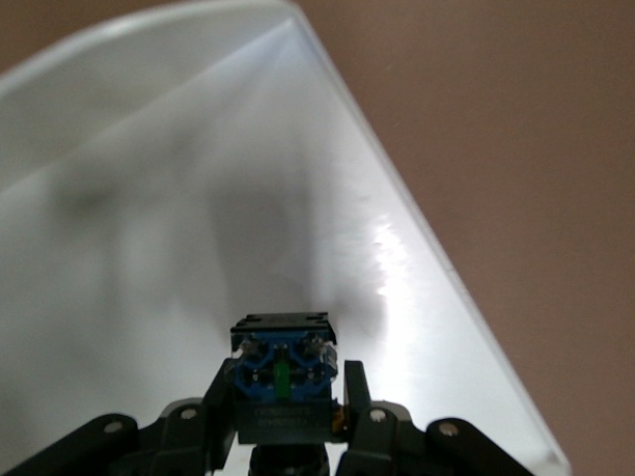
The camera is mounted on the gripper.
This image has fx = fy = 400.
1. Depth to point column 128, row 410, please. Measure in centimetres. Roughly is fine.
19 centimeters
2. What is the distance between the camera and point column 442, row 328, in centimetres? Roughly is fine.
20 centimeters
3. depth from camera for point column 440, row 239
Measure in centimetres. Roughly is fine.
26 centimeters
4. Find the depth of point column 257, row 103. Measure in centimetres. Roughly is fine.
19 centimeters
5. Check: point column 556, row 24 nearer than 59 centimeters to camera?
yes
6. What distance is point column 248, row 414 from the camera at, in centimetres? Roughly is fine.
13 centimeters
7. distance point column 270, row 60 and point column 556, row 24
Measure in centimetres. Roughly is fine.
19 centimeters
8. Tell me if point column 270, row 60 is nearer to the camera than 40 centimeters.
yes
